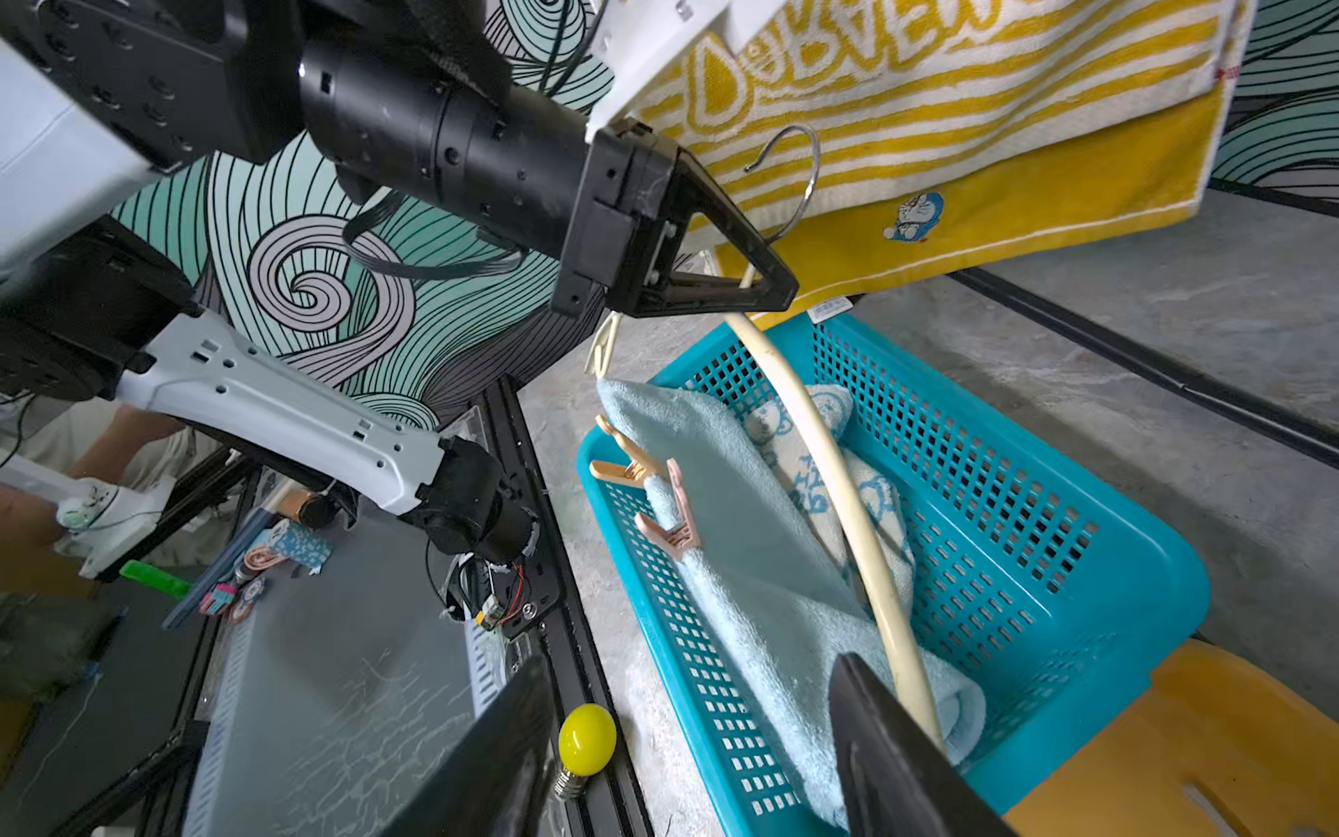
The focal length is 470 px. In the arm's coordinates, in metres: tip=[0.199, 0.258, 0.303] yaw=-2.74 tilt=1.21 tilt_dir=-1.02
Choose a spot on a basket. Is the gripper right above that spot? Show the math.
Basket: at (1062, 588)
Going straight down, the gripper lands at: (851, 802)
Error right in the image ≈ 0.154 m
Error up in the image ≈ 0.096 m
Image right, in the arm's axes = (cos(yaw), sin(yaw)) = (cos(-2.74), sin(-2.74)) = (-0.920, -0.391)
Image up, in the arm's axes = (-sin(yaw), cos(yaw)) = (0.391, -0.920)
Move = error right × image right + error up × image up = 0.154 × (-0.920, -0.391) + 0.096 × (0.391, -0.920) = (-0.104, -0.149) m
Target = tip + move = (0.199, 0.258) + (-0.104, -0.149) = (0.095, 0.109) m
Length of the move = √((-0.104)² + (-0.149)²) = 0.182 m
Lined up (within 0.02 m)? 0.182 ≥ 0.02, so no
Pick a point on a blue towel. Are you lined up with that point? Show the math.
Blue towel: at (778, 605)
Going straight down, the gripper lands at: (851, 802)
Error right in the image ≈ -0.014 m
Error up in the image ≈ 0.083 m
Image right, in the arm's axes = (cos(yaw), sin(yaw)) = (cos(-2.74), sin(-2.74)) = (-0.920, -0.391)
Image up, in the arm's axes = (-sin(yaw), cos(yaw)) = (0.391, -0.920)
Move = error right × image right + error up × image up = -0.014 × (-0.920, -0.391) + 0.083 × (0.391, -0.920) = (0.045, -0.071) m
Target = tip + move = (0.199, 0.258) + (0.045, -0.071) = (0.244, 0.187) m
Length of the move = √(0.045² + (-0.071)²) = 0.084 m
Lined up (within 0.02 m)? 0.084 ≥ 0.02, so no
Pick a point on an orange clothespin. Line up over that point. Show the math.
Orange clothespin: at (676, 542)
Going straight down, the gripper lands at: (851, 802)
Error right in the image ≈ -0.065 m
Error up in the image ≈ 0.112 m
Image right, in the arm's axes = (cos(yaw), sin(yaw)) = (cos(-2.74), sin(-2.74)) = (-0.920, -0.391)
Image up, in the arm's axes = (-sin(yaw), cos(yaw)) = (0.391, -0.920)
Move = error right × image right + error up × image up = -0.065 × (-0.920, -0.391) + 0.112 × (0.391, -0.920) = (0.104, -0.078) m
Target = tip + move = (0.199, 0.258) + (0.104, -0.078) = (0.303, 0.180) m
Length of the move = √(0.104² + (-0.078)²) = 0.130 m
Lined up before moving (within 0.02 m)? 0.130 ≥ 0.02, so no
